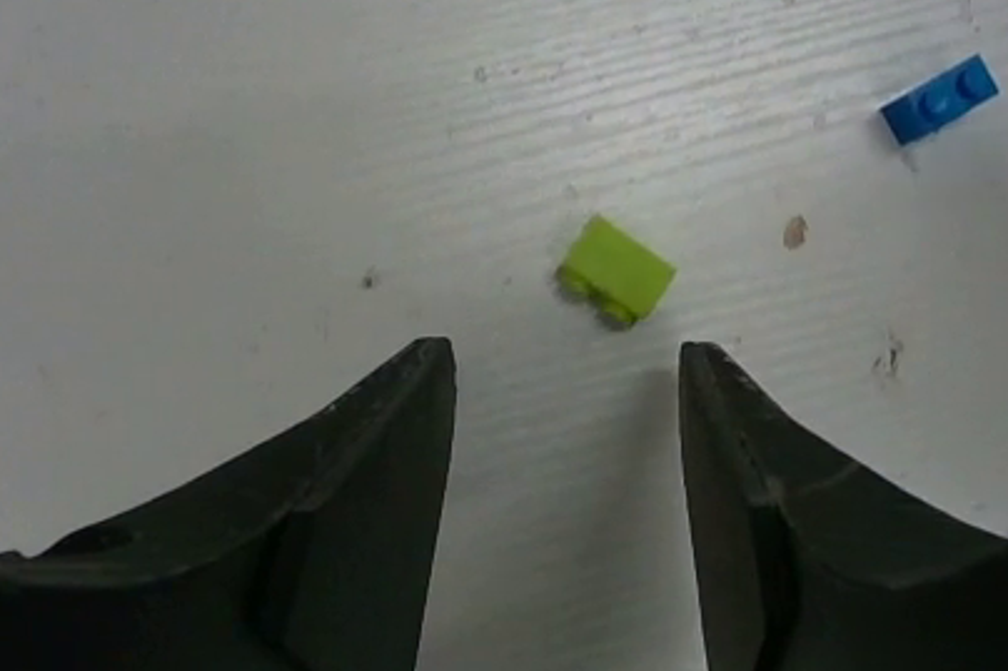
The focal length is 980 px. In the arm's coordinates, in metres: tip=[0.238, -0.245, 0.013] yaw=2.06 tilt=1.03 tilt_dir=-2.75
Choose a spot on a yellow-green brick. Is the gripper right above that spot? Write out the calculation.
Yellow-green brick: at (607, 268)
Where the gripper would land: (573, 363)
Offset right in the image ≈ 0.005 m
Offset up in the image ≈ 0.014 m
Image right, in the arm's axes = (cos(yaw), sin(yaw)) = (cos(2.06), sin(2.06)) = (-0.470, 0.883)
Image up, in the arm's axes = (-sin(yaw), cos(yaw)) = (-0.883, -0.470)
Move = offset right × image right + offset up × image up = 0.005 × (-0.470, 0.883) + 0.014 × (-0.883, -0.470) = (-0.015, -0.002) m
New position = tip + move = (0.238, -0.245) + (-0.015, -0.002) = (0.223, -0.247) m
Length of the move = √((-0.015)² + (-0.002)²) = 0.015 m
Lined up (within 0.02 m)? 0.015 < 0.02, so yes
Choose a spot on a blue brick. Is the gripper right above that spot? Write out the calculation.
Blue brick: at (951, 93)
Where the gripper would land: (573, 363)
Offset right in the image ≈ 0.063 m
Offset up in the image ≈ 0.044 m
Image right, in the arm's axes = (cos(yaw), sin(yaw)) = (cos(2.06), sin(2.06)) = (-0.470, 0.883)
Image up, in the arm's axes = (-sin(yaw), cos(yaw)) = (-0.883, -0.470)
Move = offset right × image right + offset up × image up = 0.063 × (-0.470, 0.883) + 0.044 × (-0.883, -0.470) = (-0.068, 0.035) m
New position = tip + move = (0.238, -0.245) + (-0.068, 0.035) = (0.170, -0.210) m
Length of the move = √((-0.068)² + 0.035²) = 0.076 m
Lined up (within 0.02 m)? 0.076 ≥ 0.02, so no
